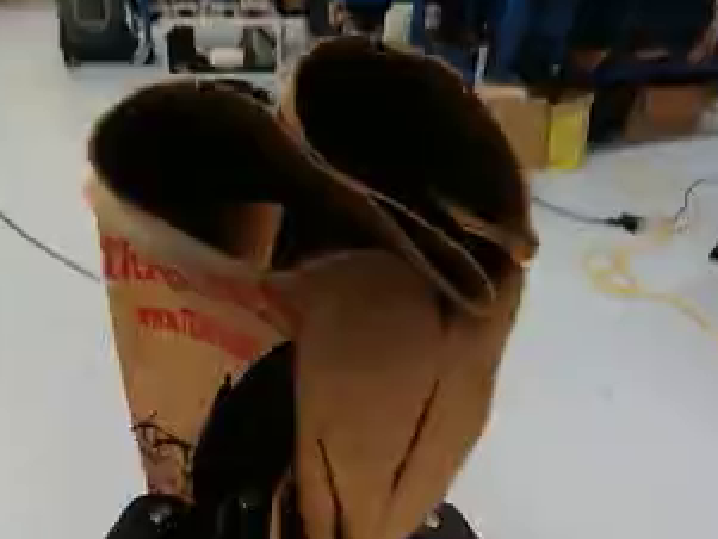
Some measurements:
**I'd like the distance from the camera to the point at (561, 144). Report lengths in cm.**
243.7

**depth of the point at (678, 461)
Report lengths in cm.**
119.8

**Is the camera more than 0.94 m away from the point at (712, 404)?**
yes

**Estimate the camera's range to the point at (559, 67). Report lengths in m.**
2.418

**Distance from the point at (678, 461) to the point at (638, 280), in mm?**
694

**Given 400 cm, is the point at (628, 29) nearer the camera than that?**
yes

